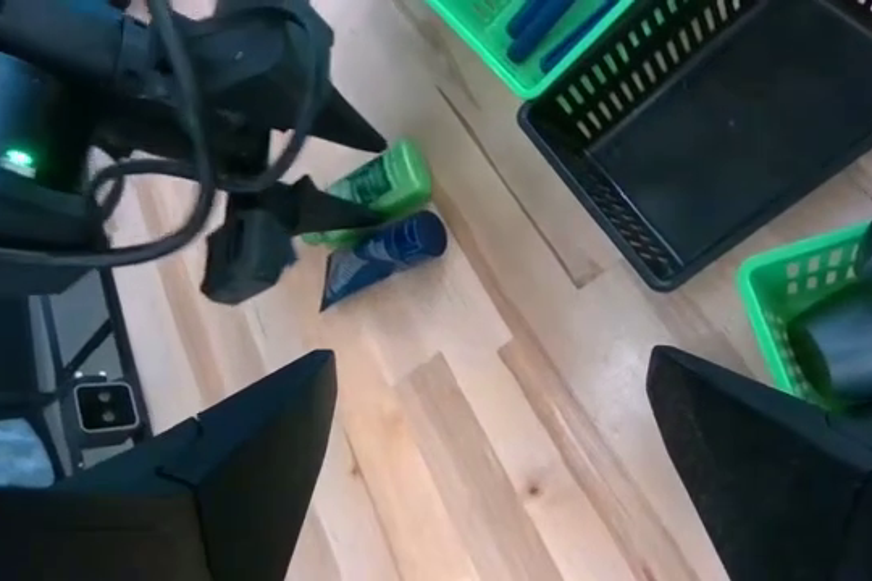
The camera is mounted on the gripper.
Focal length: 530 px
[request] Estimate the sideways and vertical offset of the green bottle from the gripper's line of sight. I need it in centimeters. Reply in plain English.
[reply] Needs 5.1 cm to the left and 0.1 cm up to point at the green bottle.
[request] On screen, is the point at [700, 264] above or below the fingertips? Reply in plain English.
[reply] The point at [700, 264] appears above the fingertips in the shot.
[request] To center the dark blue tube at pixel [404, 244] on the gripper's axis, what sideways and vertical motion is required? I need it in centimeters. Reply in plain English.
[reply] The in-plane displacement from the gripper axis to the dark blue tube at pixel [404, 244] amounts to 3.8 cm to the left and 2.7 cm down.
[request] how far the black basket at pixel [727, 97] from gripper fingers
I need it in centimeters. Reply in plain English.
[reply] 22.0 cm.
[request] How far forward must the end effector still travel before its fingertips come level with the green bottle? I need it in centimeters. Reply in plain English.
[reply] 22.6 cm along the approach axis.
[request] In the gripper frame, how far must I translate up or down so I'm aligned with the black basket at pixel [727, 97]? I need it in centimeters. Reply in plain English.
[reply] The up/down offset of the black basket at pixel [727, 97] from the tool axis, in gripper coordinates, is 5.3 cm up.
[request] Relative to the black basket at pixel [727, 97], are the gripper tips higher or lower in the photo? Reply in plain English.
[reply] In the photo, the gripper tips appear lower than the black basket at pixel [727, 97].
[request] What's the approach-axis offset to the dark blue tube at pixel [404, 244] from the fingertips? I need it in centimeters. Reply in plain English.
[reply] Around 19.6 cm forward.
